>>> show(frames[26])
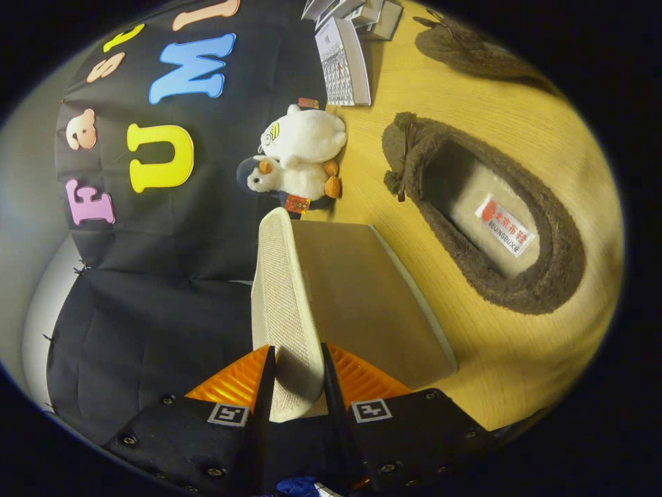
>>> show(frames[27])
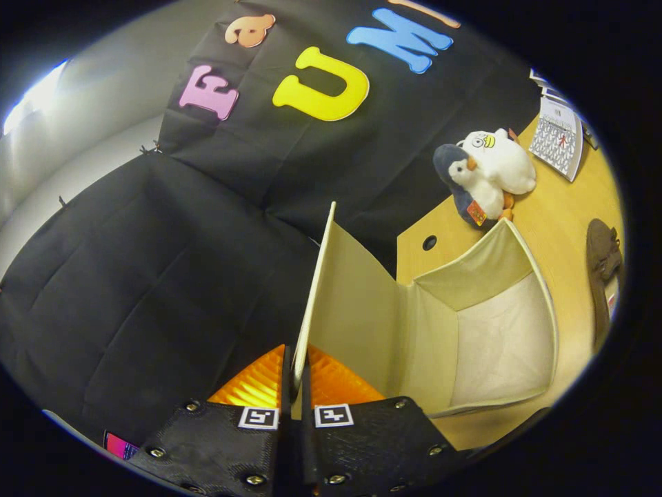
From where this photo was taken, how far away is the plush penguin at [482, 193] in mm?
382 mm
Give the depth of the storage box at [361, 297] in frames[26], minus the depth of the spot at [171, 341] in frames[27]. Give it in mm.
-267 mm
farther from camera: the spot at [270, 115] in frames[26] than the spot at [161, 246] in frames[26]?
nope
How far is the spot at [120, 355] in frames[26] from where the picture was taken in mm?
486 mm
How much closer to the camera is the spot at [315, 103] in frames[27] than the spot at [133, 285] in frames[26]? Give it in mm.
113 mm
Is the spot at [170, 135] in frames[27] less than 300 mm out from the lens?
nope
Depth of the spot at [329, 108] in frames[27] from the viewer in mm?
649 mm
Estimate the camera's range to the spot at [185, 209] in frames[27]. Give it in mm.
731 mm
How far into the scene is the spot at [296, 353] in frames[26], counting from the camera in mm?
126 mm
